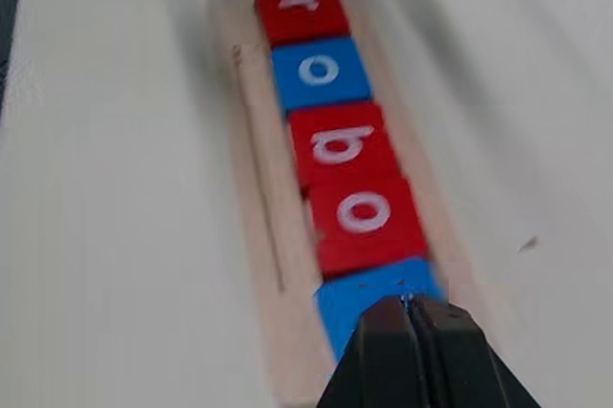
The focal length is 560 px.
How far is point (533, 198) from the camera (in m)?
0.180
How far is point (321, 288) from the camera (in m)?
0.152
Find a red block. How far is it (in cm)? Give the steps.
Location: (298, 13)
Edge pixels: (261, 19), (342, 6)
Size in the image = sqrt((342 - 261)^2 + (19 - 6)^2) = 82 px
True size ≈ 3.1 cm
Depth = focal length * true size / size in the image = 560 * 3.1 / 82 = 21.2 cm
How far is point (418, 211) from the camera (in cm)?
17.1
